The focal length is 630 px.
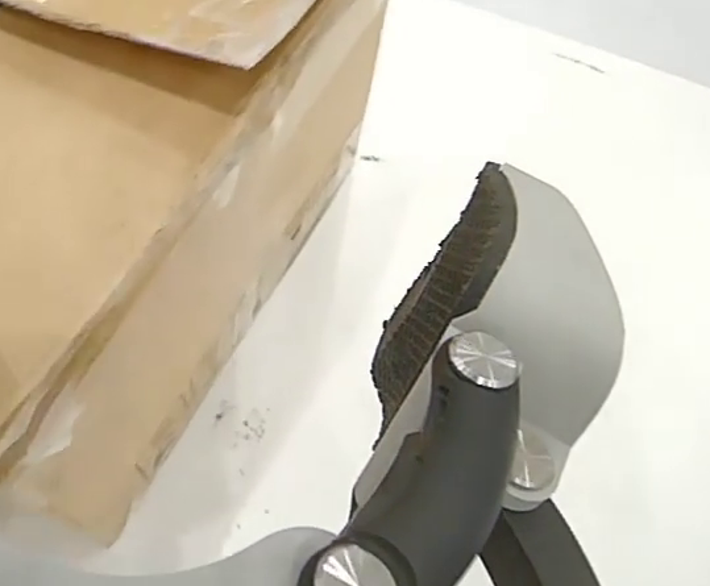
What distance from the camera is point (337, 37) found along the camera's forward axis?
22.4 centimetres

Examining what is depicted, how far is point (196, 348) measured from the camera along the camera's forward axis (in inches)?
9.63

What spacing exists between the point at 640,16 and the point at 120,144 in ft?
4.761

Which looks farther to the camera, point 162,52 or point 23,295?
point 162,52

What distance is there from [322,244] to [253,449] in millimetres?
109

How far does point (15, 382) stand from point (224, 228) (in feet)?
0.282

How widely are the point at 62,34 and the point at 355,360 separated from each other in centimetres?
20.0

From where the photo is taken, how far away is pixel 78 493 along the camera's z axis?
8.01 inches

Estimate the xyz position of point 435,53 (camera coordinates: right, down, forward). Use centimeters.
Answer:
(5.2, -15.1, 41.0)

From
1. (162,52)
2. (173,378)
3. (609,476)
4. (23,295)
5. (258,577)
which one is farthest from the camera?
(609,476)

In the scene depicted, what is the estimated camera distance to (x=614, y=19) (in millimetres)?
1351

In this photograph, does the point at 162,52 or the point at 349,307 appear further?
the point at 349,307

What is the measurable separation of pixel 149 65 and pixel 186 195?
5.1 cm

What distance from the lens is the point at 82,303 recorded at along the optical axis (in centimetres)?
15.3

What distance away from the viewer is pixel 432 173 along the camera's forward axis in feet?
1.210

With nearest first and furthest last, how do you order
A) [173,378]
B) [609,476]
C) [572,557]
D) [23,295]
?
[572,557] < [23,295] < [173,378] < [609,476]

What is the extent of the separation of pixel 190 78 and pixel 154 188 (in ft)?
0.137

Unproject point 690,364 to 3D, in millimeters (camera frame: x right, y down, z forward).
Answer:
(148, 31, 340)

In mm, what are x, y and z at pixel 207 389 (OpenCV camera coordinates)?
(-68, 45, 294)

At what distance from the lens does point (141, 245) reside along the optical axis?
16.2 centimetres

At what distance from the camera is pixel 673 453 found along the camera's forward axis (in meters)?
0.322

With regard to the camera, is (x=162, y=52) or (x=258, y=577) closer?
(x=258, y=577)

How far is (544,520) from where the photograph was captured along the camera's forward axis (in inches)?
3.79
